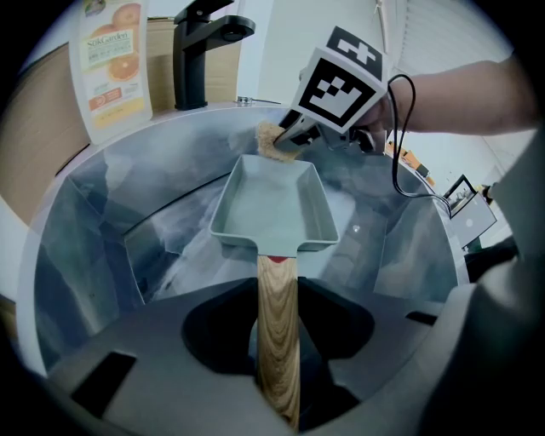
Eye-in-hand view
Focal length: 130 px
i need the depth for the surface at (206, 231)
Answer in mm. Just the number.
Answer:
177
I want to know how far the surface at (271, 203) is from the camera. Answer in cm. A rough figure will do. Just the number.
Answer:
23
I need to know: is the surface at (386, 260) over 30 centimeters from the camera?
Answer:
no
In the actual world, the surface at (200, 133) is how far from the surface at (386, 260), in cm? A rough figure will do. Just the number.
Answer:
36
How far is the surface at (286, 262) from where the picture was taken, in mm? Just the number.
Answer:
117
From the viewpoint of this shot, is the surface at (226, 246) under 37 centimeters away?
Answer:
yes
